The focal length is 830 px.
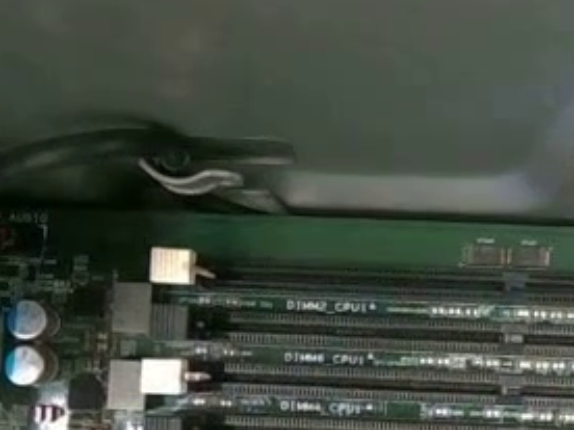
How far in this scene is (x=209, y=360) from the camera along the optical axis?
0.536 feet

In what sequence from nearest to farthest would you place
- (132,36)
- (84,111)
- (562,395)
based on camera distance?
(132,36)
(84,111)
(562,395)

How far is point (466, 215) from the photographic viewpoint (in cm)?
16.7

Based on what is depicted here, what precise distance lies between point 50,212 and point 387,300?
0.071 m

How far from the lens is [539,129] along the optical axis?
0.391 feet

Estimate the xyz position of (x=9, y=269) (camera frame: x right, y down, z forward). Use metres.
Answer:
(-0.057, 0.012, 0.174)

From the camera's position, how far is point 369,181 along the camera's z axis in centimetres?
16.2

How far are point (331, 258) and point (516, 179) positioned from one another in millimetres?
40

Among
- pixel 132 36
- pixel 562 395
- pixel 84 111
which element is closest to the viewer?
pixel 132 36

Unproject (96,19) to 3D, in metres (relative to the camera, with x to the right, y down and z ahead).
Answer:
(-0.020, -0.021, 0.094)

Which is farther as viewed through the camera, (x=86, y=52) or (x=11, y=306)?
(x=11, y=306)

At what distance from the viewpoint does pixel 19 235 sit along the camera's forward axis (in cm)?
17.5

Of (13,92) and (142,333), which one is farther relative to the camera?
(142,333)

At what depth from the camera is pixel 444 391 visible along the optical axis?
0.522 feet

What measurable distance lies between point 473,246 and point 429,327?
0.019 meters

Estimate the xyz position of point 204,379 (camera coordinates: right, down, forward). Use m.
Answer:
(-0.016, 0.033, 0.162)

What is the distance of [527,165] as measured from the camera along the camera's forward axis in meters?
0.139

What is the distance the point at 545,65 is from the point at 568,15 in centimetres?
1.3

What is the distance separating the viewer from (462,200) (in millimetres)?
162

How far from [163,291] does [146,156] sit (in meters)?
0.033

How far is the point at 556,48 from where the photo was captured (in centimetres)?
9.1

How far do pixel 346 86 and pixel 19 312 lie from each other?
3.50 inches

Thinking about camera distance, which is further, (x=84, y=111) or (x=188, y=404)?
(x=188, y=404)
